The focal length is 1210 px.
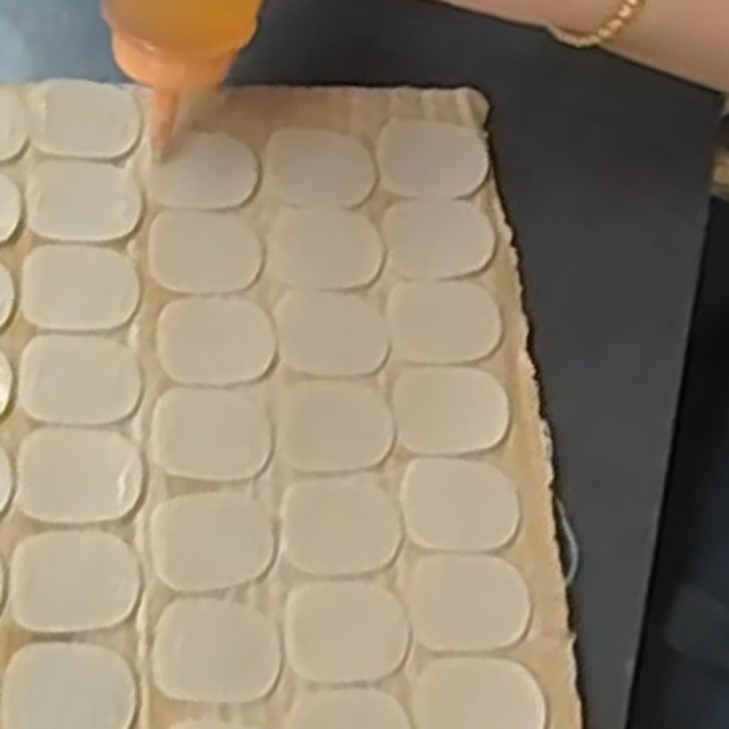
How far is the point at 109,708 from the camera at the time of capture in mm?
326

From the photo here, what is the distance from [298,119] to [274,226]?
3.8 cm

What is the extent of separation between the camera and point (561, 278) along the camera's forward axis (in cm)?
41.8

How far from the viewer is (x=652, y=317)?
1.344ft

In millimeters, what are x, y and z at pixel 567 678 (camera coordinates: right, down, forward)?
(55, 86, 365)

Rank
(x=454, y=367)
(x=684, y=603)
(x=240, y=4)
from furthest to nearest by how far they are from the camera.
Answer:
1. (x=684, y=603)
2. (x=454, y=367)
3. (x=240, y=4)

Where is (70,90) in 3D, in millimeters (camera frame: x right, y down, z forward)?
(-91, -85, 362)

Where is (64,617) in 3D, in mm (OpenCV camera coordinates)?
(-80, 67, 328)

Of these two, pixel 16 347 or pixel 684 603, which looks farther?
pixel 684 603

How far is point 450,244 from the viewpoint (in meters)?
0.386

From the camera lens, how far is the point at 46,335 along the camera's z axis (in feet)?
1.132

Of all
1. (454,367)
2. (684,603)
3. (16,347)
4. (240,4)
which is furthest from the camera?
(684,603)

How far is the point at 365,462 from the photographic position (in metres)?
0.363

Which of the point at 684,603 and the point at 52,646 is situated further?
the point at 684,603

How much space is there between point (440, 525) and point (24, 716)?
0.126 m

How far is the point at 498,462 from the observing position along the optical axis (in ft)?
1.226

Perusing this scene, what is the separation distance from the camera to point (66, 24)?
1.316 ft

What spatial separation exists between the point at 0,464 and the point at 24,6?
167mm

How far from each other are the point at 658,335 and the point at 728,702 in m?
0.113

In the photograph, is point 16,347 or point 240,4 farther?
point 16,347

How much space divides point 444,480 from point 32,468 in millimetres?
120

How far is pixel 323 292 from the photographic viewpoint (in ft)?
1.222

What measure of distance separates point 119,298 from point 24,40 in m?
0.111
